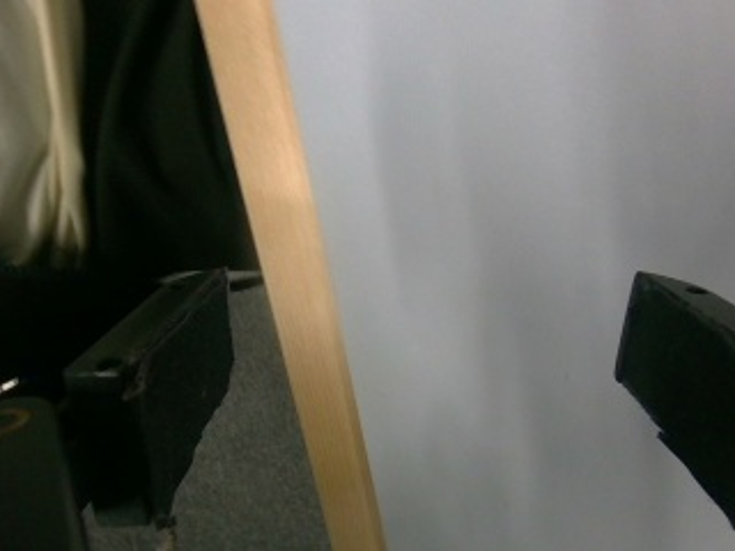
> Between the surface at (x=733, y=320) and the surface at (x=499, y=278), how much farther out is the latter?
10 centimetres
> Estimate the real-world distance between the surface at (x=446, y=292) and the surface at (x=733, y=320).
11 centimetres
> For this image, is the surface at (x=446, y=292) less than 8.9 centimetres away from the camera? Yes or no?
no
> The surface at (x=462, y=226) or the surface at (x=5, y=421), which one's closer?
the surface at (x=5, y=421)
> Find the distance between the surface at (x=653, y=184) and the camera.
16 centimetres
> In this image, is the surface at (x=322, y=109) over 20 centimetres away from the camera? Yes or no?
no
